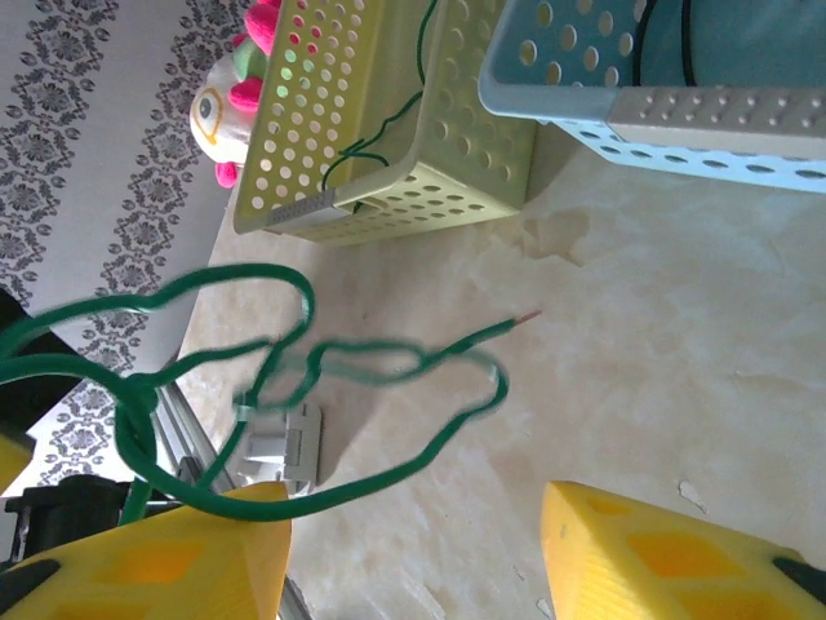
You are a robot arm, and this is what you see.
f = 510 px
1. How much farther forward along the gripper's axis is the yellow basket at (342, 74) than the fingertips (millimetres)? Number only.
387
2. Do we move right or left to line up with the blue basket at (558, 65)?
right
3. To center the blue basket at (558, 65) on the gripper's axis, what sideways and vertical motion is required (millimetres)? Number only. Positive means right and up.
(57, 75)
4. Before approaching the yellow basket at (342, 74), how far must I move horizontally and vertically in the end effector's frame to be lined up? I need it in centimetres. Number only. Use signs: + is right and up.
(-5.6, 7.0)
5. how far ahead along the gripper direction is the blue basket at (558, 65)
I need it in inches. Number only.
6.0
